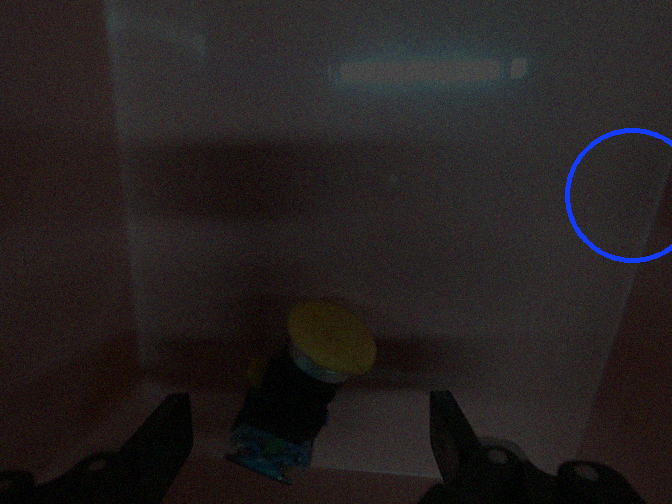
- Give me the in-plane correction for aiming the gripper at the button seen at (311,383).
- 0mm left / 6mm up
